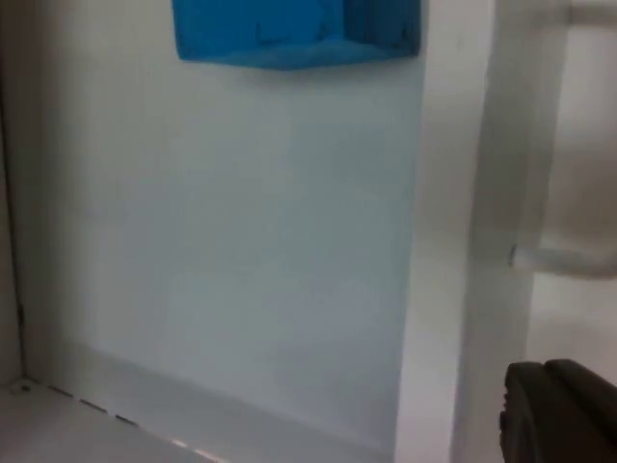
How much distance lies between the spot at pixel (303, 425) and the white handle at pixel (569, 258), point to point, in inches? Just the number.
5.0

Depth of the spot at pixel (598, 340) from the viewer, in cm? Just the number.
16.3

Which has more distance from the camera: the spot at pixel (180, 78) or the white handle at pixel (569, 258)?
spot at pixel (180, 78)

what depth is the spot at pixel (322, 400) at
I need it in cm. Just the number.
23.0

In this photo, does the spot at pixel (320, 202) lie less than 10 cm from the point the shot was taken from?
no

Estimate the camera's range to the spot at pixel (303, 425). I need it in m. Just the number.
0.239

